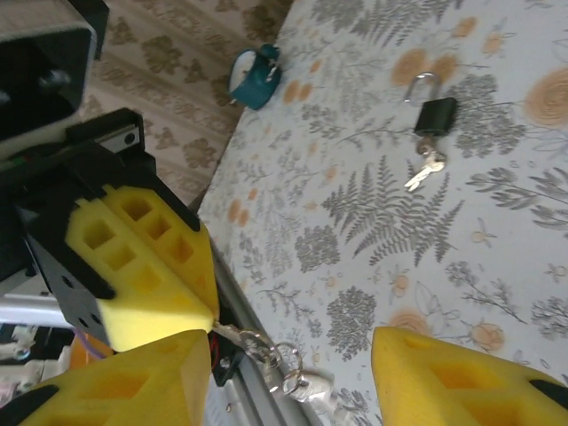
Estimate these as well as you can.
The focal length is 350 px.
> Measure how far the padlock at (434, 114) sits above or below the gripper's centerline in the wrist view.
a) down by 1.0 inches
b) up by 1.0 inches
b) up by 1.0 inches
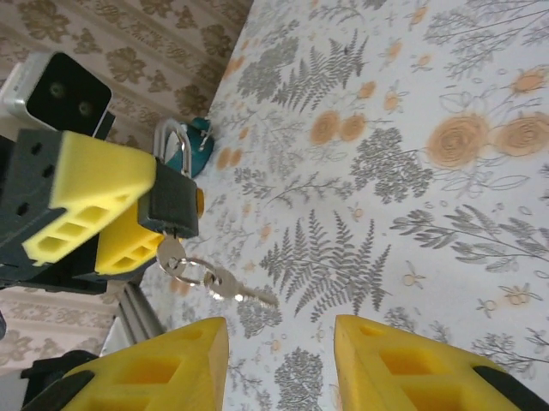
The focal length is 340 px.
> Measure how far the padlock at (170, 204) sits above or below the gripper's centerline in the wrist view. Use inches.
up by 0.4 inches
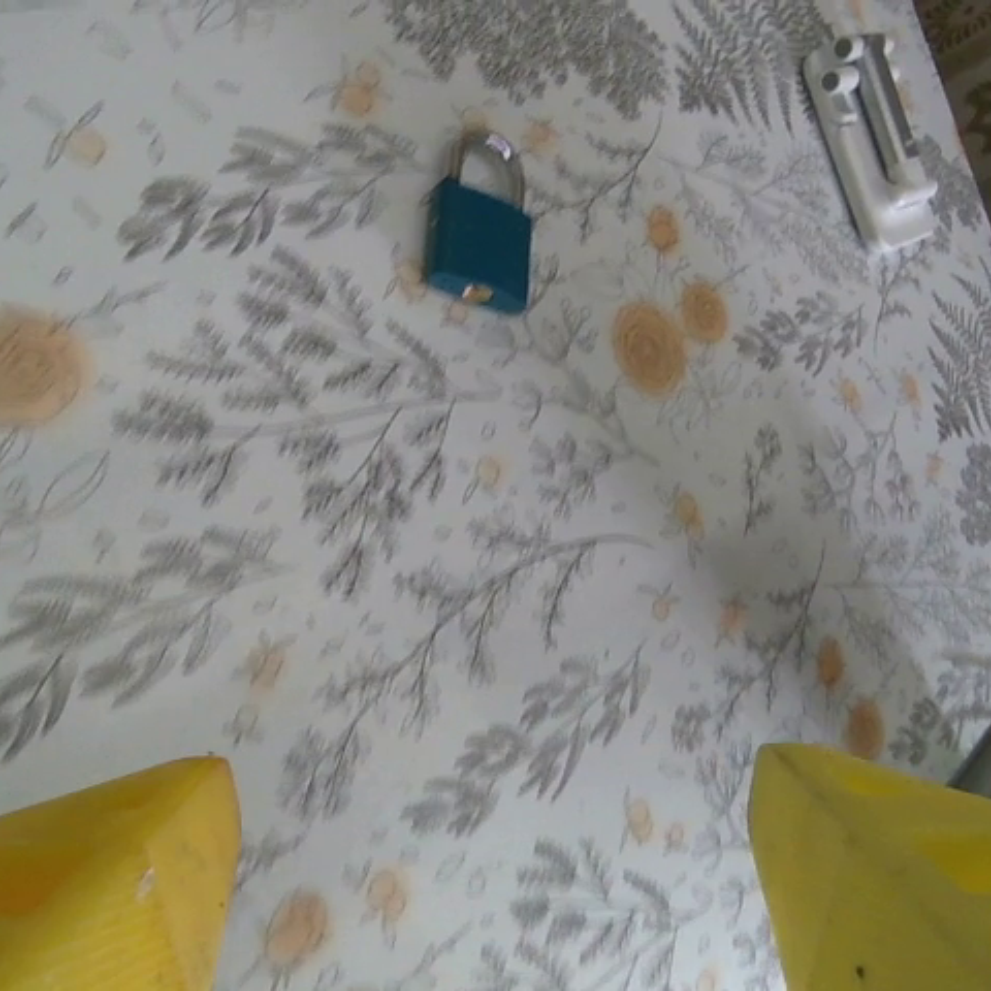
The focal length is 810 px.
> Measure how far the padlock at (482, 238) sits above or below the gripper's centerline in the wrist view.
a) up by 1.3 inches
b) down by 1.3 inches
a) up by 1.3 inches
